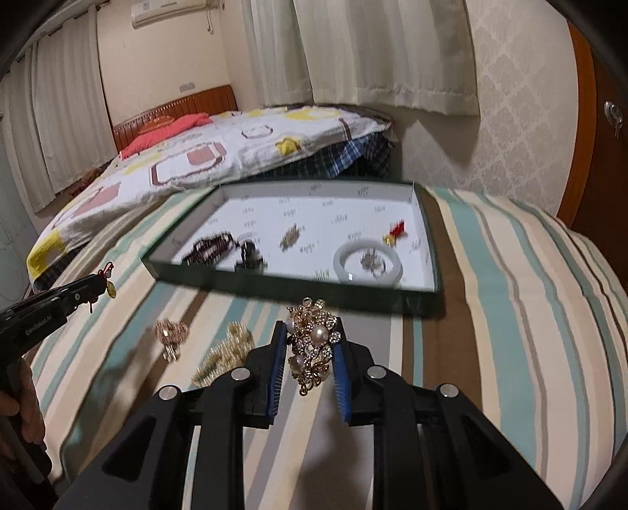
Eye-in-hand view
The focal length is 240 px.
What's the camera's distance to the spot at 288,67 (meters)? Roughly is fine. ~0.95 meters.
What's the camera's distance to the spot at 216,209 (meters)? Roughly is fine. ~0.39 meters.
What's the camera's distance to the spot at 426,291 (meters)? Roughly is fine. ~0.17 meters.
